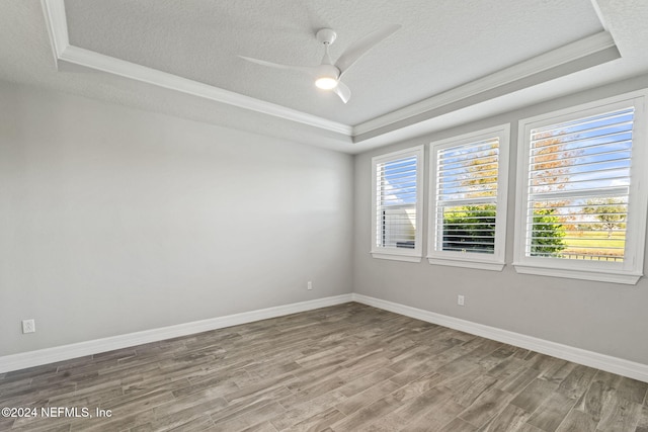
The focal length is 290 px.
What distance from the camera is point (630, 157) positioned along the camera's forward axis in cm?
252

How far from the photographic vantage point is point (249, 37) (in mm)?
2316

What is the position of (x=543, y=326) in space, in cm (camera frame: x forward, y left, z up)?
(301, -228, -115)

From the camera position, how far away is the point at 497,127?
335 centimetres

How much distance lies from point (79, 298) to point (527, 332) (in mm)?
4679

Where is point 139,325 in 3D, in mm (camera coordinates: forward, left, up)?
(3225, 2056, -1217)

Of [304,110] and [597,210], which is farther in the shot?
[304,110]

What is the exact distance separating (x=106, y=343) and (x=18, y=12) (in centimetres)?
290

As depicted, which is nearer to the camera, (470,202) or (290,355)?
(290,355)

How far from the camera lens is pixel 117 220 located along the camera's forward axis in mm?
3125

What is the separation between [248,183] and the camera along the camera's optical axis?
4.01 meters

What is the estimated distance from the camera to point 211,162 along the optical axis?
3717mm

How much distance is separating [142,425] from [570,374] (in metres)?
3.47

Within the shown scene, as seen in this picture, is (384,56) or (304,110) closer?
(384,56)

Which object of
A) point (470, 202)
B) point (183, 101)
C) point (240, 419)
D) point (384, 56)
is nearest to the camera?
point (240, 419)

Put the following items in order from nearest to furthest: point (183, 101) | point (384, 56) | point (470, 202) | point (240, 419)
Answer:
point (240, 419) < point (384, 56) < point (183, 101) < point (470, 202)

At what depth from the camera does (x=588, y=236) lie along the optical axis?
9.02 feet

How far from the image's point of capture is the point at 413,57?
259 cm

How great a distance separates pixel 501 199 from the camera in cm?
332

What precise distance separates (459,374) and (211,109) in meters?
3.69

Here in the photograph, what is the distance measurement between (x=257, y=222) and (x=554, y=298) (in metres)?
3.56

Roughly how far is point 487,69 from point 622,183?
5.14ft

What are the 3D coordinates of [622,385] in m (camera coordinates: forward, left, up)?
(2.39, -2.46, -1.40)
